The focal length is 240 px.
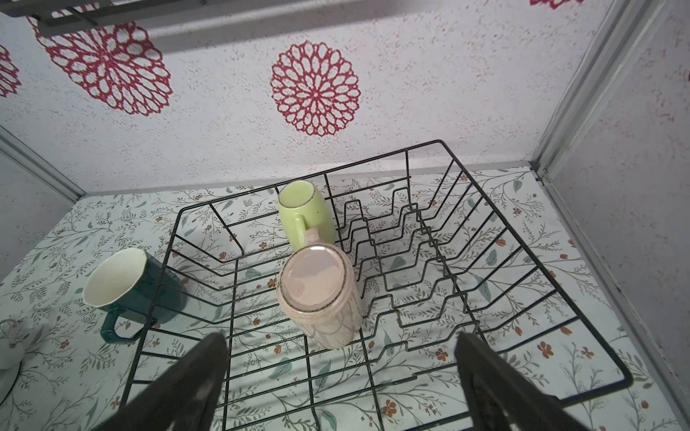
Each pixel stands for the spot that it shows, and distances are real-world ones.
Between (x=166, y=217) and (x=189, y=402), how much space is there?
607mm

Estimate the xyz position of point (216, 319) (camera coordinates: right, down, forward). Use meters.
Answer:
(-0.208, 0.169, 0.396)

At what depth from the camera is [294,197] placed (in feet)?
1.143

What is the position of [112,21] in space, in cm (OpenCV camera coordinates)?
(-29.0, -22.2, 30.3)

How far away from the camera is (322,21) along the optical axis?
37.5 centimetres

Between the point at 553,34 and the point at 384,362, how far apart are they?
1.706 feet

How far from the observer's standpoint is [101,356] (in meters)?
0.386

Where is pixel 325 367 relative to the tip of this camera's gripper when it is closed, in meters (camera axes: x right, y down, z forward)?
(-0.023, 0.151, 0.235)

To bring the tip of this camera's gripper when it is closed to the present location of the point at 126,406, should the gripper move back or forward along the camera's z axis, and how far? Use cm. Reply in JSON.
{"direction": "back", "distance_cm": 3.4}

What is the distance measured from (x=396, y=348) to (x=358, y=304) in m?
0.096

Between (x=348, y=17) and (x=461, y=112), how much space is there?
0.867 feet

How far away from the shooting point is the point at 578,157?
17.63 inches

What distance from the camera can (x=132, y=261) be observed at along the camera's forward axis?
36.4 centimetres

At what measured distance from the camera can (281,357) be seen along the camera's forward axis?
0.346 metres

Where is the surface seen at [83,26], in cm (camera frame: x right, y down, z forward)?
(-32.9, -21.8, 30.5)

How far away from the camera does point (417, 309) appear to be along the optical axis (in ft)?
1.171

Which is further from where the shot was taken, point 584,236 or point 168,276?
point 584,236

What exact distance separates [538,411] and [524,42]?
496 mm

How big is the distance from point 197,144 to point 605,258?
2.697 ft

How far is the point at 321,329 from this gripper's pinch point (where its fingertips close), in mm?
167

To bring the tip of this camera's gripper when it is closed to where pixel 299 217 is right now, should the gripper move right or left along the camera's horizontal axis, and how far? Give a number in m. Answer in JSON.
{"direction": "left", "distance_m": 0.059}

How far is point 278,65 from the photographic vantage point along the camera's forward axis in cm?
42.8

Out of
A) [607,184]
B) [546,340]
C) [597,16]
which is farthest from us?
[607,184]

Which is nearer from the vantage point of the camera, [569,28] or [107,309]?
[107,309]

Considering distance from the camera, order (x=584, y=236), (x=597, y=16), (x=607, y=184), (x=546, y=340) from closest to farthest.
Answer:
(x=546, y=340) → (x=597, y=16) → (x=607, y=184) → (x=584, y=236)

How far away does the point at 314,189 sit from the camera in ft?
1.164
